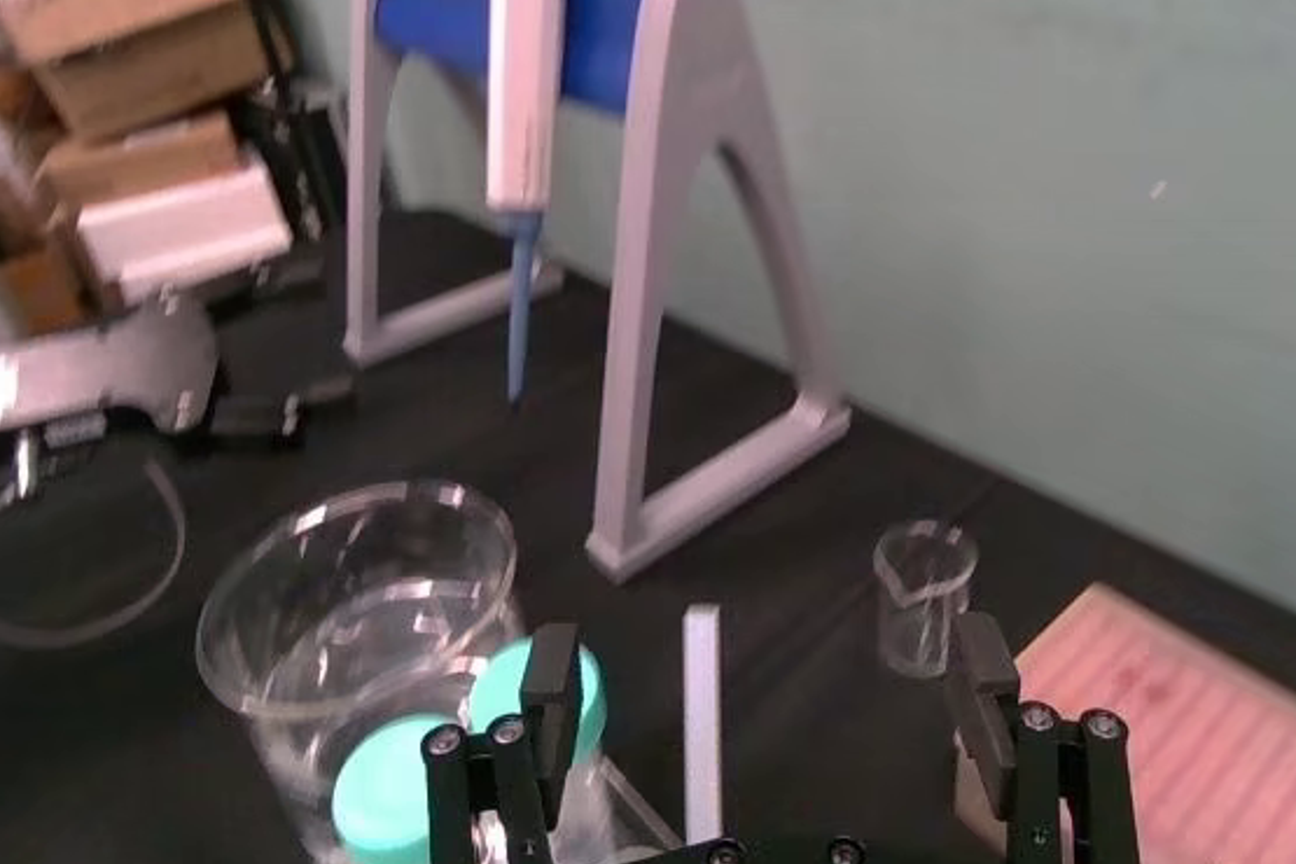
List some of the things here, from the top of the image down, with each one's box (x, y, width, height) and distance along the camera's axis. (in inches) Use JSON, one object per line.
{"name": "brown cardboard box", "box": [35, 0, 231, 142], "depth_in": 63.0}
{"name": "brown cardboard box", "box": [37, 112, 201, 98], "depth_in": 60.3}
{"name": "white box", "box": [77, 156, 215, 148], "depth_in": 63.4}
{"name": "small glass beaker", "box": [873, 521, 105, 159], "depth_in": 15.4}

